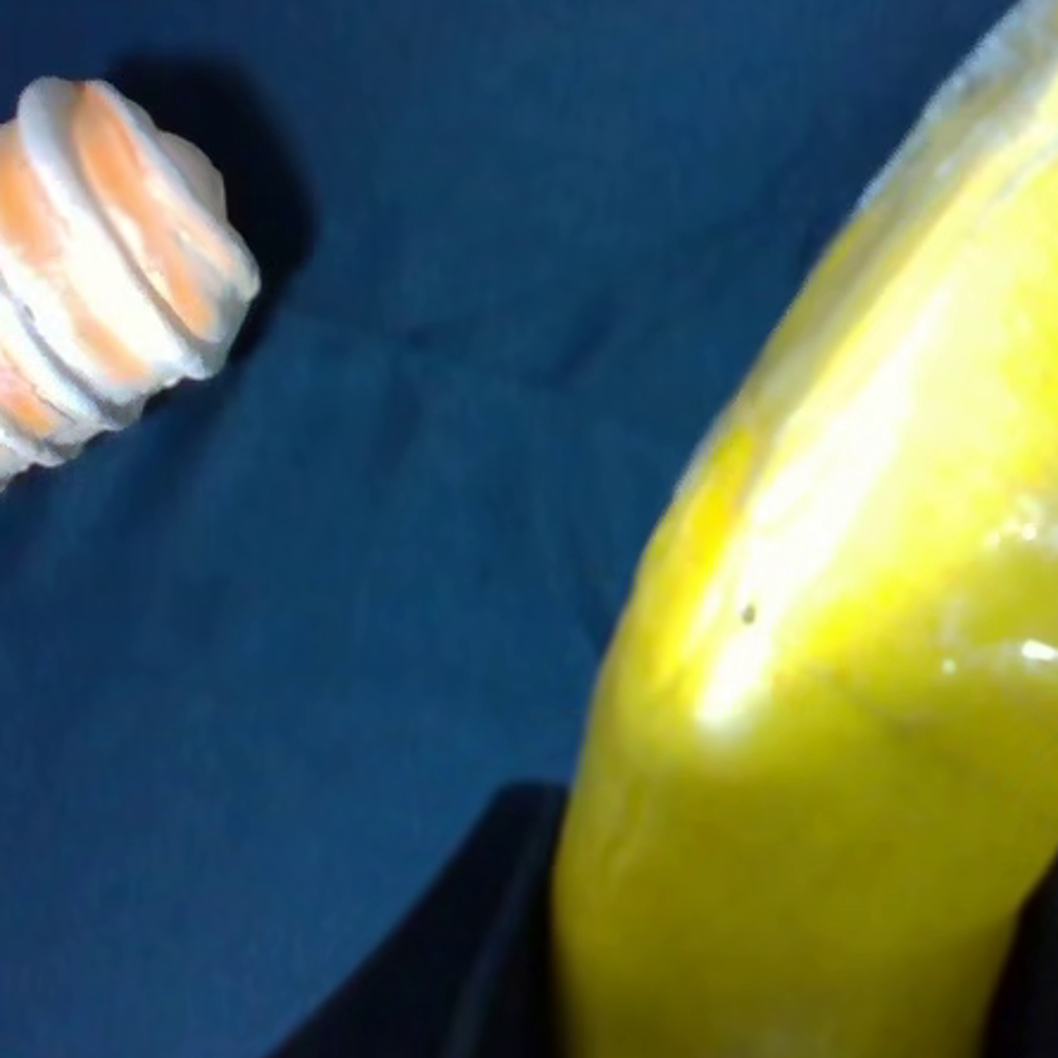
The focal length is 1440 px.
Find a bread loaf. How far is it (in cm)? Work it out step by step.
Location: (65, 274)
Opposite edges: (97, 82), (97, 436)
Apparent size = 436 − 82 = 354 px
Physical size ≈ 6.2 cm
Distance from the camera = focal length × physical size / apparent size = 1440 × 6.2 / 354 = 25.2 cm
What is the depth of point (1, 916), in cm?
31.7
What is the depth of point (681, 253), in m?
0.296
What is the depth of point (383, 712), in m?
0.308
